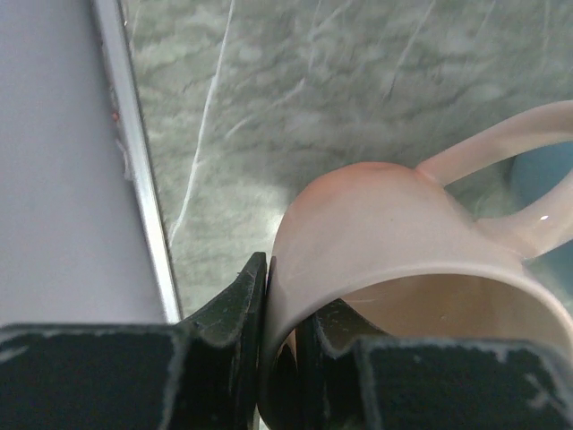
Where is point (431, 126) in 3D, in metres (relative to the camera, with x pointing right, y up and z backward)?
(0.066, 0.041, -0.159)

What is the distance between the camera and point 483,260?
0.278ft

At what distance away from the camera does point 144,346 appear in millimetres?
33

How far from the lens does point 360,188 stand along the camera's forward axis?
119 millimetres

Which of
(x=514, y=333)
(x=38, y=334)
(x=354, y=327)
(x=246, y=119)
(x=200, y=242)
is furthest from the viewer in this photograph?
(x=200, y=242)

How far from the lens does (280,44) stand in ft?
0.495

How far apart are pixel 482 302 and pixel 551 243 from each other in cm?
4.1

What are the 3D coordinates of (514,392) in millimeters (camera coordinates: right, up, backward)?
(21, -16, -31)

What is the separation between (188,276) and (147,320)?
4.7 cm

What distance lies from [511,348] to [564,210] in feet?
0.261

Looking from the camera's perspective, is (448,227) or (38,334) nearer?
(38,334)

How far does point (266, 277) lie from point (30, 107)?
123 mm

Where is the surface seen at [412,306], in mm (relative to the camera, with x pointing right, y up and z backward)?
(57, -40, -157)

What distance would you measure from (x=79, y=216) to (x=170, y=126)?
0.212 ft

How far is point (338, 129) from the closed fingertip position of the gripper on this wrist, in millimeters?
66

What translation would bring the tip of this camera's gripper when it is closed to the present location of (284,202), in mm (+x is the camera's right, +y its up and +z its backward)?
(-2, 27, -35)

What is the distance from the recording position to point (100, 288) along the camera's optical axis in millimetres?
193

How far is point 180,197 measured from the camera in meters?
0.190

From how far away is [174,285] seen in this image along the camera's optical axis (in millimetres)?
220

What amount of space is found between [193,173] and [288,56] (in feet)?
0.245

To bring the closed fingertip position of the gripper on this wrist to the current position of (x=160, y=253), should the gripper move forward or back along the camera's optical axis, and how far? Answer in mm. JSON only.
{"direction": "forward", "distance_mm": 65}

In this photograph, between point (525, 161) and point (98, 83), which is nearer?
point (525, 161)

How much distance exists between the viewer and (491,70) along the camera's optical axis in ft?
0.477

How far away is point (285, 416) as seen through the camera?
0.337 ft

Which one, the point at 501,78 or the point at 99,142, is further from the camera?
the point at 99,142

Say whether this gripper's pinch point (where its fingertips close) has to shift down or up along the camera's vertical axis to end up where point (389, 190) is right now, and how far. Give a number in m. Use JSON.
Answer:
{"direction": "up", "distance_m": 0.028}

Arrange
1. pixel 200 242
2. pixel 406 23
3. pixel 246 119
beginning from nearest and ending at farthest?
pixel 406 23
pixel 246 119
pixel 200 242
